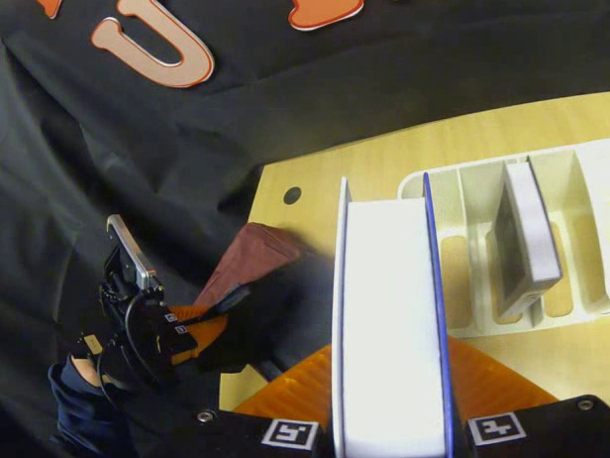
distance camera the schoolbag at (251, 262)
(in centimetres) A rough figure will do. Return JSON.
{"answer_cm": 63}

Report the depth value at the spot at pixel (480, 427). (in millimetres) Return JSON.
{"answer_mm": 62}

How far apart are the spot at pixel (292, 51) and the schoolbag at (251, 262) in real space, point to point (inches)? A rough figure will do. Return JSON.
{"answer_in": 17}

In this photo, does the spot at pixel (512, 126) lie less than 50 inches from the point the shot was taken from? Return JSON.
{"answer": true}

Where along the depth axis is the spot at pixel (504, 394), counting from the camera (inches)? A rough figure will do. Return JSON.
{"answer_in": 3}

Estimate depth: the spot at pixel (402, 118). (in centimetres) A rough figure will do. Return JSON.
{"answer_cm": 63}

